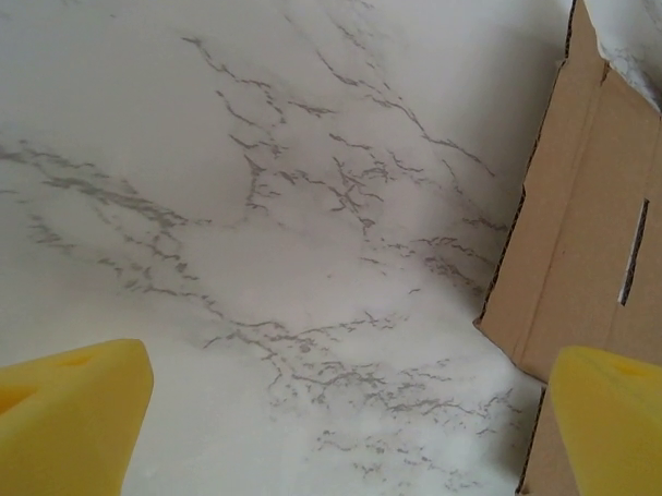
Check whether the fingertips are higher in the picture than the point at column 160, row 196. No.
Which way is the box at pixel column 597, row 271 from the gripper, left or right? That's right.
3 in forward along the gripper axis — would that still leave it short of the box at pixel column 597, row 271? Yes
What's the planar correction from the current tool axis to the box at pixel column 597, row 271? It's 4.5 in to the right and 1.6 in down.
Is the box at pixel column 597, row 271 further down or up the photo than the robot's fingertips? In the photo, the box at pixel column 597, row 271 appears further up.
